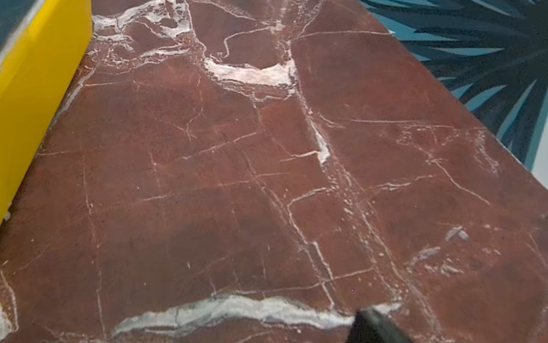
In this image, the point at (229, 196) is behind the point at (35, 233) by roughly 4.5 centimeters.
In this image, the point at (487, 58) is behind the point at (368, 250) by roughly 11.9 centimeters.
In this image, the point at (532, 44) is behind the point at (330, 162) by roughly 6.4 centimeters.
Relative to the camera, the point at (513, 38) sits at a depth of 34.1 centimeters.
The distance from the point at (229, 196) to the point at (513, 38) is 23.5 centimeters.
The straight-line distance between the point at (368, 250) and the point at (487, 58) is 19.8 centimeters.
